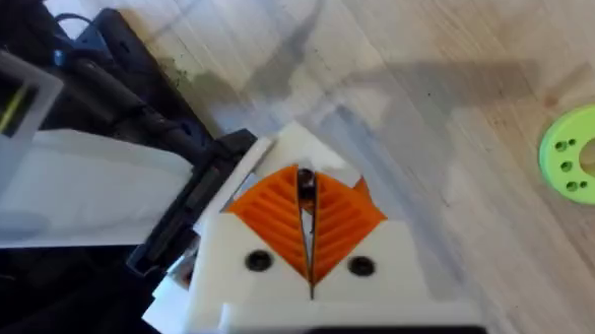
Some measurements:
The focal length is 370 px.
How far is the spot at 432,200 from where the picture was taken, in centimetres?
Approx. 37.7 centimetres.
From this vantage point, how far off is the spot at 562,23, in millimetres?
Approx. 316 millimetres.
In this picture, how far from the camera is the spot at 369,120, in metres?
Approx. 0.373 metres.
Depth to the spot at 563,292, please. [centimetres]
Approx. 37.0 centimetres.
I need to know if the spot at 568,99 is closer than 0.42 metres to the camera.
Yep.
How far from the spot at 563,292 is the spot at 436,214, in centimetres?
Approx. 14.8 centimetres.
